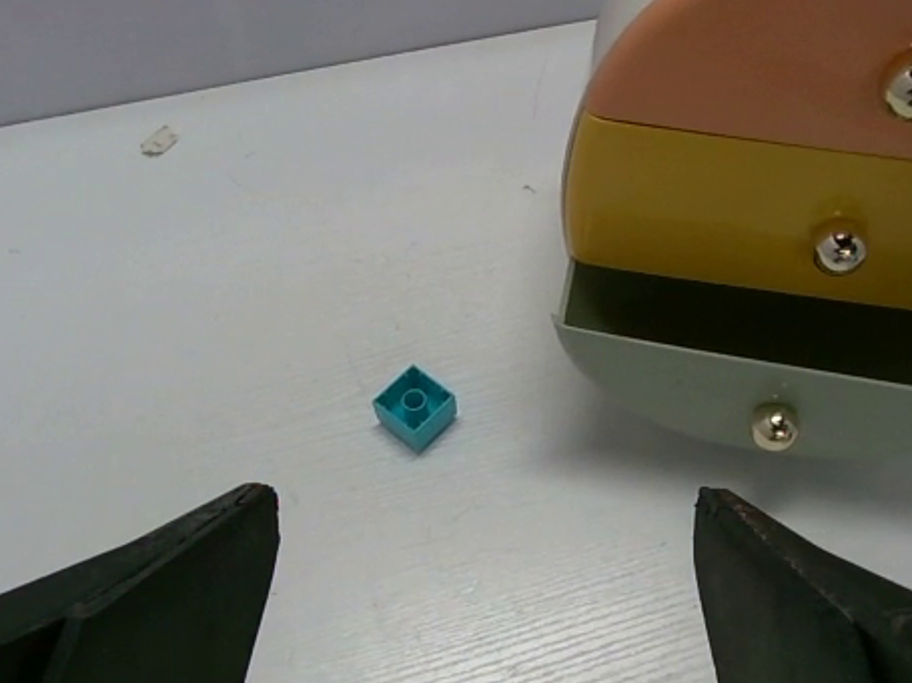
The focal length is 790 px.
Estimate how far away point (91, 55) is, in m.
0.543
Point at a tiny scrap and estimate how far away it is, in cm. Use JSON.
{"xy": [159, 139], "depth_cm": 55.6}
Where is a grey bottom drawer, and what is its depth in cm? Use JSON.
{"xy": [784, 399], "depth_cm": 36.4}
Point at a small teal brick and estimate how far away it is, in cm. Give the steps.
Pixel: (411, 409)
Endpoints: (391, 384), (441, 434)
Size in pixels = √((441 − 391)² + (434 − 384)²) = 71 px
Physical size ≈ 3.8 cm
Distance = focal length × physical size ÷ size in pixels = 790 × 3.8 ÷ 71 = 42.3 cm
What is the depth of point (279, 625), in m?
0.379
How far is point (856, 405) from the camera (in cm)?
35.9
